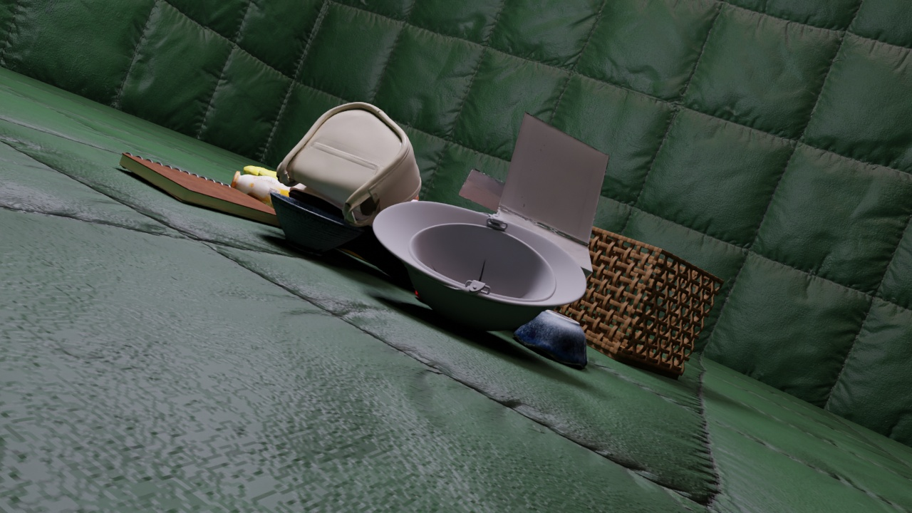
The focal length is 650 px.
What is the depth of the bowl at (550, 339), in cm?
90.2
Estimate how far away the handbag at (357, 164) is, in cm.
96.6
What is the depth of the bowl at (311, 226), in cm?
90.1
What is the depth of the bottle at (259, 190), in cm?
116.1
